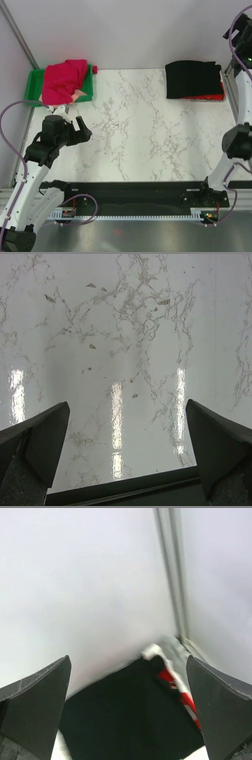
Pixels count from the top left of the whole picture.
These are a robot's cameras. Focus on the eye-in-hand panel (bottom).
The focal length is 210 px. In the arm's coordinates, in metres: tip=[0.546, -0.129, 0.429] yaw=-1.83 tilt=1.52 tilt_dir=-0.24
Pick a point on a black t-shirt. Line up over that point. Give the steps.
Black t-shirt: pixel (126, 718)
Where the gripper would land: (183, 742)
Offset right in the image: about -0.115 m
Offset up in the image: about 0.054 m
Image right, in the arm's axes = (cos(yaw), sin(yaw)) = (cos(-1.83), sin(-1.83)) = (-0.256, -0.967)
Image up, in the arm's axes = (-sin(yaw), cos(yaw)) = (0.967, -0.256)
Move = offset right * image right + offset up * image up = -0.115 * (-0.256, -0.967) + 0.054 * (0.967, -0.256) = (0.082, 0.097) m
Goal = tip + move = (0.546, -0.129) + (0.082, 0.097) = (0.628, -0.032) m
Distance to move = sqrt(0.082^2 + 0.097^2) = 0.127 m
Already lined up (within 0.02 m)? 0.127 >= 0.02, so no
